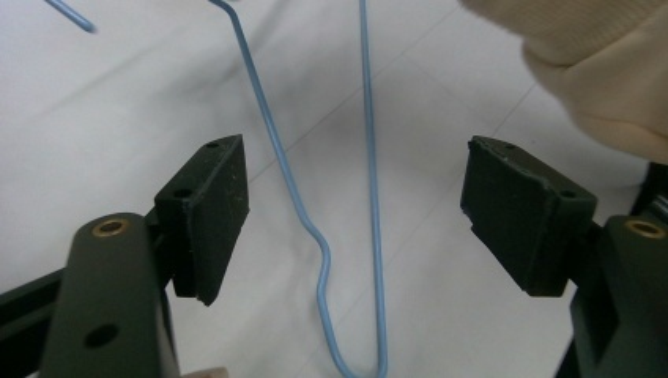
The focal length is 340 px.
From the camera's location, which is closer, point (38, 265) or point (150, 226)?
point (150, 226)

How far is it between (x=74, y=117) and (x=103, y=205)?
0.062 m

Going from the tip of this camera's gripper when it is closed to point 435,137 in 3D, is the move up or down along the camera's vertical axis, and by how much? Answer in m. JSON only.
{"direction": "up", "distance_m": 0.032}

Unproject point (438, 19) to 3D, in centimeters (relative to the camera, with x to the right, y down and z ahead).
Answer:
(8.9, -14.5, 29.0)

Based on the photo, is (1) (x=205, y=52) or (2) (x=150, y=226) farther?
(1) (x=205, y=52)

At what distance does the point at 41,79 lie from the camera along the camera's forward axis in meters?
0.209

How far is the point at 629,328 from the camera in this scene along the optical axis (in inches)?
2.16

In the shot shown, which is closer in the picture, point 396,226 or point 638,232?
point 638,232

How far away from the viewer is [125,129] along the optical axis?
205 mm

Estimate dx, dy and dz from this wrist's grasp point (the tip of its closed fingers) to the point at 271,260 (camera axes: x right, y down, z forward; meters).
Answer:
(-0.039, 0.044, 0.083)

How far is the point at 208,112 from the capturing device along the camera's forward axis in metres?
0.220

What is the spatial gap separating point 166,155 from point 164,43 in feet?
0.287

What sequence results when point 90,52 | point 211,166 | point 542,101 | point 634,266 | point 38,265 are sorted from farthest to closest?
point 542,101 → point 90,52 → point 38,265 → point 211,166 → point 634,266

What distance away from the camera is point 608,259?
2.64 inches

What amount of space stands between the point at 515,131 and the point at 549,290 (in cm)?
20.2

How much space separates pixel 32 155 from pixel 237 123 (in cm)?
11.3

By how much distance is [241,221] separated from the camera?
11.3 cm

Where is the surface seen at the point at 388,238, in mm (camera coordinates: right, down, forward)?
(33, 30, 207)

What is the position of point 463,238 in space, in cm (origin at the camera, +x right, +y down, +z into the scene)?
(8.2, 3.1, 21.6)

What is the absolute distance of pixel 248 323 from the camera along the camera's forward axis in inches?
6.94

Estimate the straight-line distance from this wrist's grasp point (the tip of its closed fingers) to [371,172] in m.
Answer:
0.117

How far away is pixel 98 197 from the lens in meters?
0.188

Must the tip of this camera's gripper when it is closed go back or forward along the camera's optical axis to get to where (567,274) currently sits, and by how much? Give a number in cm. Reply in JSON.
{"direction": "back", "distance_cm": 2.5}

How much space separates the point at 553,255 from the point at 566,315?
0.546 feet

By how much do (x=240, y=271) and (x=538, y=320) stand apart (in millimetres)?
177

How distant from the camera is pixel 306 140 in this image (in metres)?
0.223

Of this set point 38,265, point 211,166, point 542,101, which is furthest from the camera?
point 542,101
